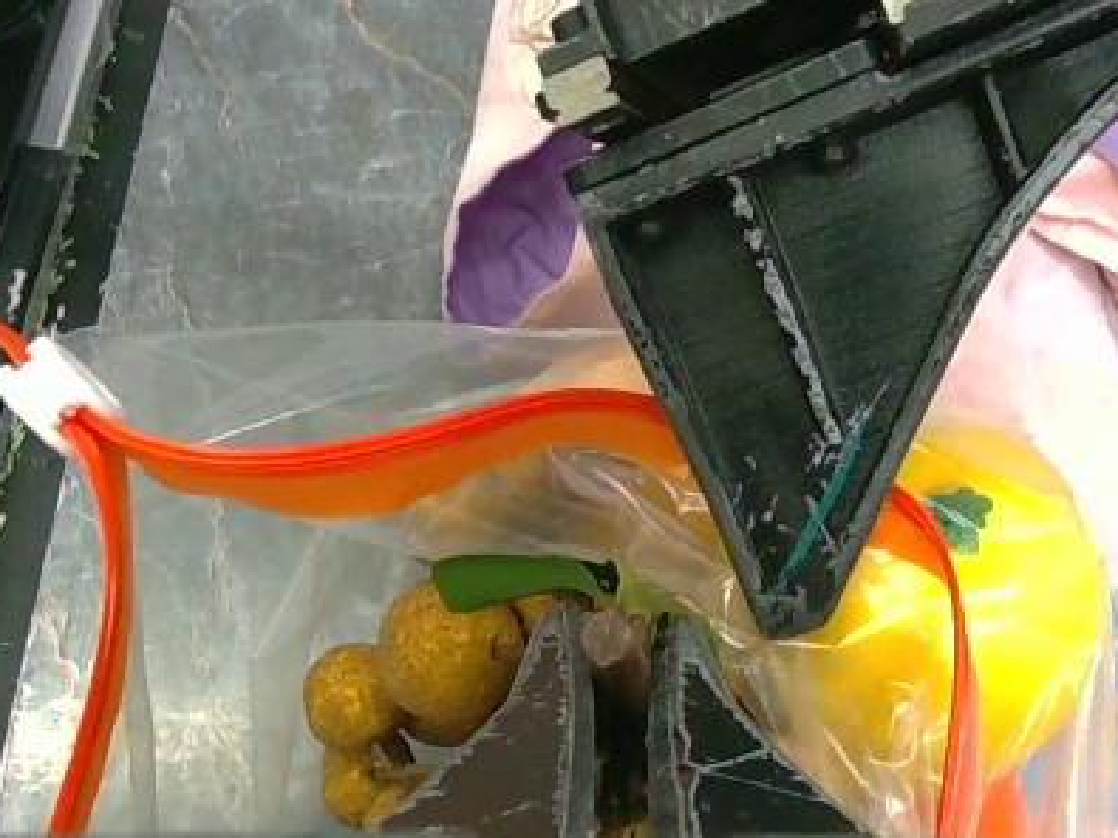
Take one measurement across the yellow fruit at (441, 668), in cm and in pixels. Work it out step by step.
Real span: about 2.4 cm
Opposite edges: (418, 740), (460, 614)
Apparent span = sqrt((460 - 418)^2 + (740 - 614)^2) = 133 px
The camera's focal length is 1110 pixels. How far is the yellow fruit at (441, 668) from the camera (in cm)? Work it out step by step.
Distance = focal length * real span / apparent span = 1110 * 2.4 / 133 = 20.0 cm
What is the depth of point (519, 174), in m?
0.345
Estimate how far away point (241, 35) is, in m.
0.387
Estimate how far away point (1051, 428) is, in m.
0.400
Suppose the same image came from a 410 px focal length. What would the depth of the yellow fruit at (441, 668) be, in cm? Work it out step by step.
Distance = focal length * real span / apparent span = 410 * 2.4 / 133 = 7.4 cm
